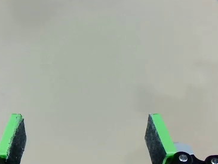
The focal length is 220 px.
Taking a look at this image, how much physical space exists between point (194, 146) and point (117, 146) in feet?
0.532

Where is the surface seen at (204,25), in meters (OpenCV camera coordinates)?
(0.204, -0.116, 0.419)

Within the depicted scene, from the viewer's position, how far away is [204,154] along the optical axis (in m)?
0.416

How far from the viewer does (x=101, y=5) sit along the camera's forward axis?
0.399 m

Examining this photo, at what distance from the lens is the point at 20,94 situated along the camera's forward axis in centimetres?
38.6

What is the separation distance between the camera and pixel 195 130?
415 millimetres

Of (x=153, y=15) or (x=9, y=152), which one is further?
(x=153, y=15)

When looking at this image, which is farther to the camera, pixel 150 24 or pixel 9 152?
pixel 150 24

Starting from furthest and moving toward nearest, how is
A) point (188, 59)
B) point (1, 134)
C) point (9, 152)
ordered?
point (188, 59)
point (1, 134)
point (9, 152)

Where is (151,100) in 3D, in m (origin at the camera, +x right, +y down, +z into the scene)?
(0.081, 0.036, 0.407)

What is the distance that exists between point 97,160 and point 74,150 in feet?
0.155

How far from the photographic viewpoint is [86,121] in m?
0.396

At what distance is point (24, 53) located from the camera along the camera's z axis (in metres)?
0.387

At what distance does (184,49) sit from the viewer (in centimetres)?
41.4

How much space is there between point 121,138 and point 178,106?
128 millimetres

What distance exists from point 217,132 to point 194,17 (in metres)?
0.245

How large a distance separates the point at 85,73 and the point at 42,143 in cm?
15.6

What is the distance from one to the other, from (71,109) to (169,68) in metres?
0.203

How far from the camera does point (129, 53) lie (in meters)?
0.404

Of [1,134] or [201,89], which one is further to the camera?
[201,89]

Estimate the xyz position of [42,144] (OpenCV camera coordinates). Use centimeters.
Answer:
(-12.5, 12.0, 38.8)

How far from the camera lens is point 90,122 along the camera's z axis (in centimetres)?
39.7

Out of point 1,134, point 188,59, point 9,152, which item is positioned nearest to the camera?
point 9,152
